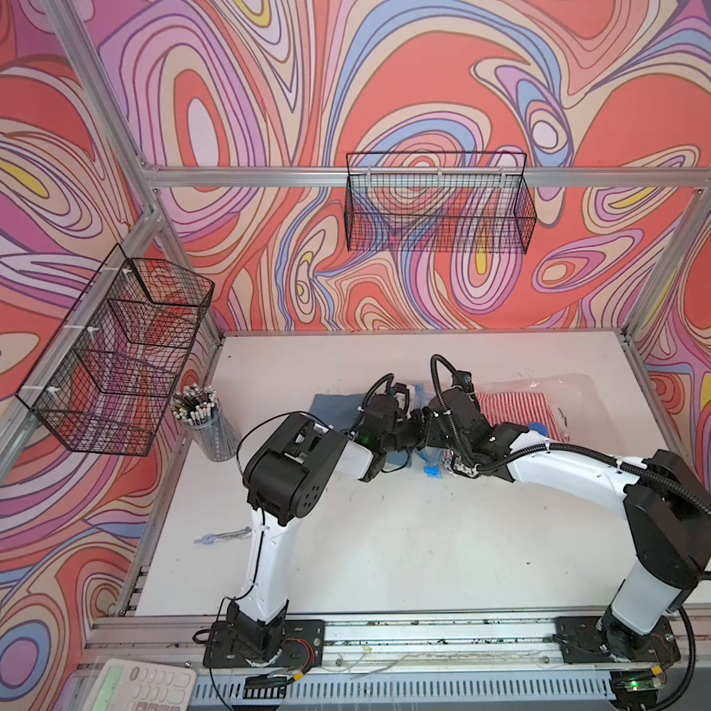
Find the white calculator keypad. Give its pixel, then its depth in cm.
(119, 678), 69.1 cm
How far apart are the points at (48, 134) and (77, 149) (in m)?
0.060
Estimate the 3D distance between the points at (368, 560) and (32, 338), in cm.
67.0
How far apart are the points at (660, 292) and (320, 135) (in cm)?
91.3
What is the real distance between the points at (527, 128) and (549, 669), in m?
0.996
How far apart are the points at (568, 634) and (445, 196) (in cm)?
90.2
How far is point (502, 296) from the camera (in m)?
1.183
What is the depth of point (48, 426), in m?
0.641
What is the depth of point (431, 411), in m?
0.689
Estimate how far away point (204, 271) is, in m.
1.105
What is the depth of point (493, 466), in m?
0.635
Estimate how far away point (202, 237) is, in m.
1.029
